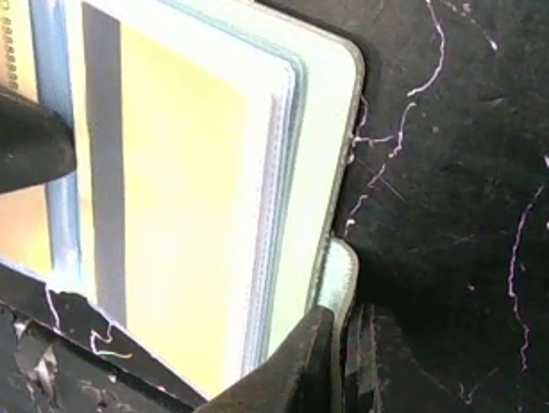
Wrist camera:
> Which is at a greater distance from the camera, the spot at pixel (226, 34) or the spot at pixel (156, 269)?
The spot at pixel (156, 269).
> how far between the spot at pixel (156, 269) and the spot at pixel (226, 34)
Around 6.3 centimetres.
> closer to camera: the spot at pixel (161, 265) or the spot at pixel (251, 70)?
The spot at pixel (251, 70).
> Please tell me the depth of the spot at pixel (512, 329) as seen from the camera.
Around 12.9 centimetres.
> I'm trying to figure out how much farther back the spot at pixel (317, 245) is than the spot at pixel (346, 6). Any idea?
Around 2.2 centimetres.
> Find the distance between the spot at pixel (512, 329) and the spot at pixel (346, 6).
Around 6.7 centimetres.
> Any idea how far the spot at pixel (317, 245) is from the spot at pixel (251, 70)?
Around 3.7 centimetres.
